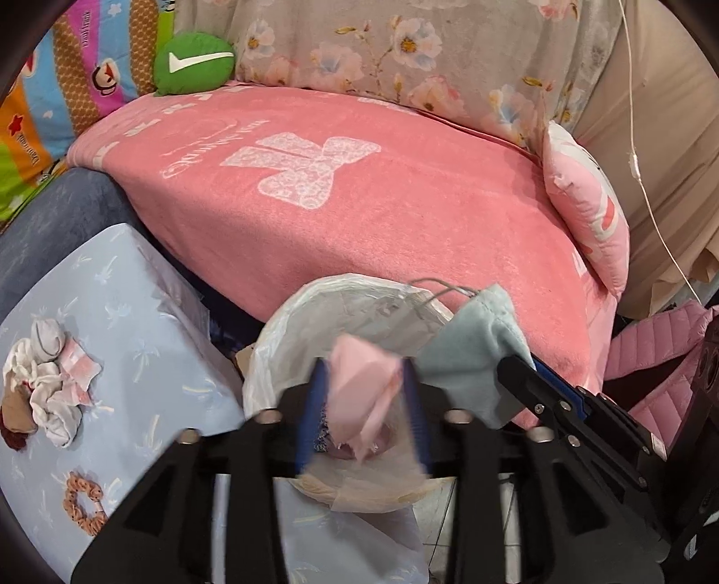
does point column 314, row 477 sit further than 9 cm away from the lens
Options: No | Yes
Yes
Is distance camera to point column 414, row 500 smaller than 30 cm?
Options: Yes | No
Yes
How far does the camera sit from point column 439, row 214?
Options: 39.9 cm | 114.7 cm | 67.6 cm | 23.5 cm
39.9 cm
Point column 255, row 421 is how far from point column 166, row 150?
Options: 107.3 cm | 59.1 cm
59.1 cm
Straight-line distance, point column 249, row 121 to point column 439, row 214?
Options: 78.7 cm | 126.7 cm | 48.9 cm
48.9 cm
What's the depth to point column 249, row 121?
Options: 51.2 cm | 103.4 cm
51.2 cm
